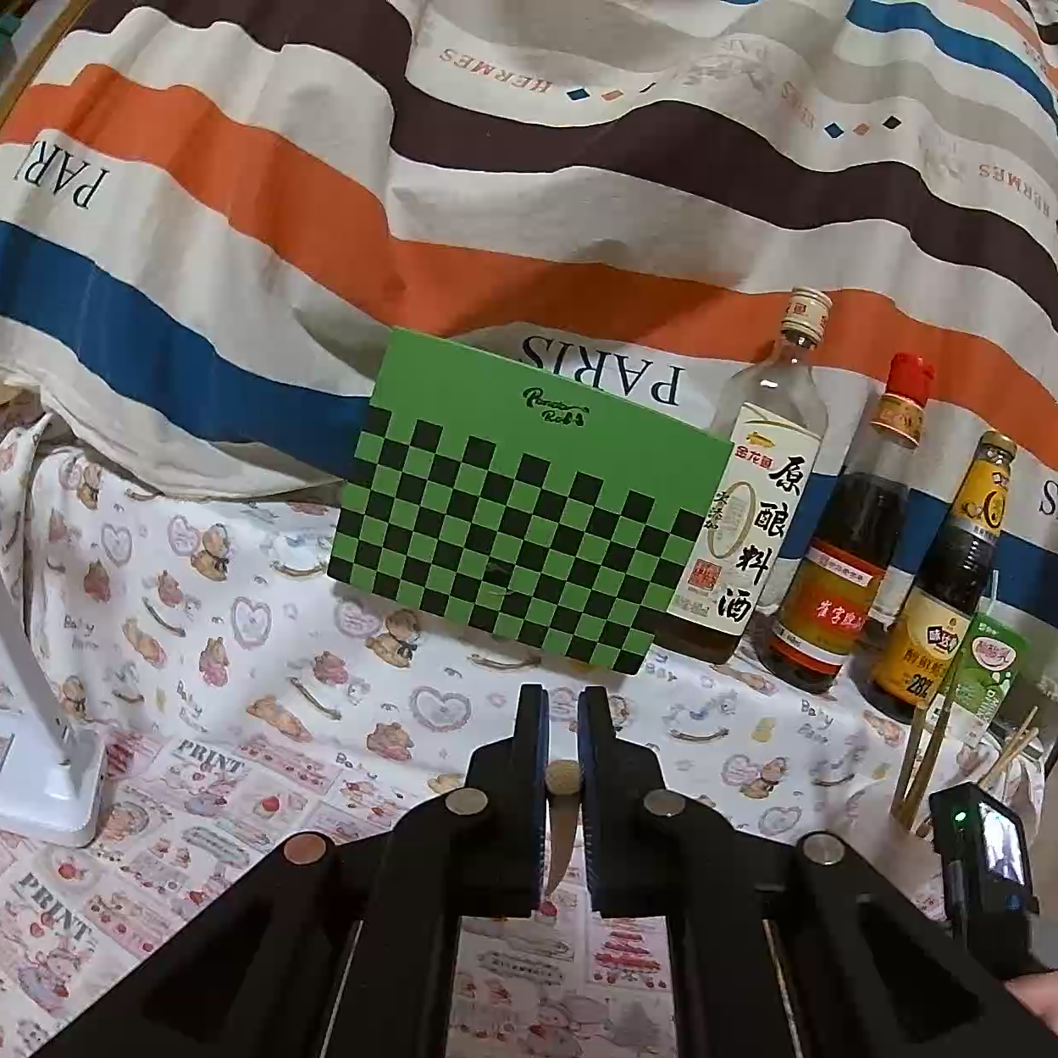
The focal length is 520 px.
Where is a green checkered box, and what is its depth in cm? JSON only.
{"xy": [517, 502], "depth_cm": 24.5}
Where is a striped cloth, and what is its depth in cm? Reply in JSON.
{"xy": [207, 216], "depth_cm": 20.8}
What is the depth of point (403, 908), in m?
0.052
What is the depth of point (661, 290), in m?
0.326
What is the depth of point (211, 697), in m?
0.284
